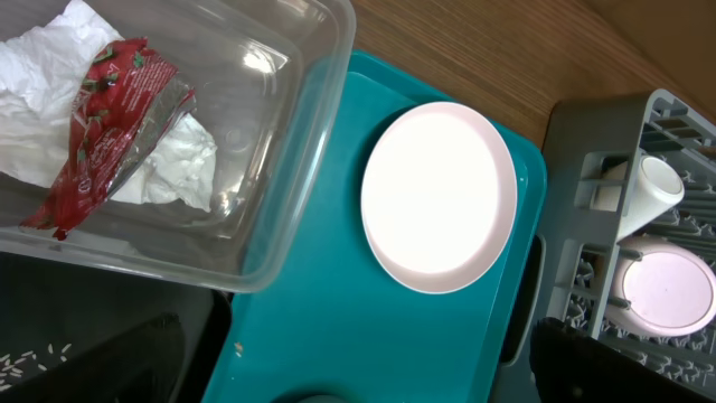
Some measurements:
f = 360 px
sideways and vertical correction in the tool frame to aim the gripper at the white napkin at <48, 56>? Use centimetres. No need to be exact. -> Left by 19 centimetres, up by 6 centimetres
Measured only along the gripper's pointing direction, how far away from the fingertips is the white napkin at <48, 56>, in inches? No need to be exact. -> 6 inches
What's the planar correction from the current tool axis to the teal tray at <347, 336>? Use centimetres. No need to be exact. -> Left by 1 centimetre, down by 20 centimetres
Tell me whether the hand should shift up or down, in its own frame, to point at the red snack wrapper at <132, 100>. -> Up
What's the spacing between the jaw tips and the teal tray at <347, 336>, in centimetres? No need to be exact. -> 27 centimetres
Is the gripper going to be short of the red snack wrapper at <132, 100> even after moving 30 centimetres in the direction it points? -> No
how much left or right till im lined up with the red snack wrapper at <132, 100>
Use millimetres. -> Left by 133 millimetres
